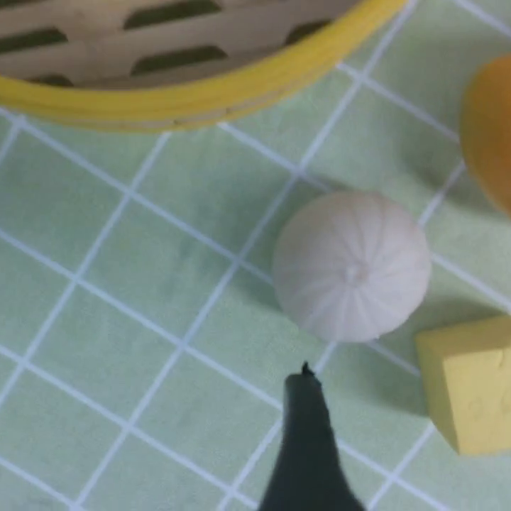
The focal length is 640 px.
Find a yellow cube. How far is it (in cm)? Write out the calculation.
Location: (491, 382)
Edge pixels: (479, 319), (505, 451)
Size in the image = √((505 − 479)² + (451 − 319)²) = 135 px
True size ≈ 4.6 cm
Distance = focal length × true size ÷ size in the image = 640 × 4.6 ÷ 135 = 21.8 cm
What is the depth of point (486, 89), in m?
0.196
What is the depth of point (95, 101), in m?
0.170
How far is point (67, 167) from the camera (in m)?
0.237
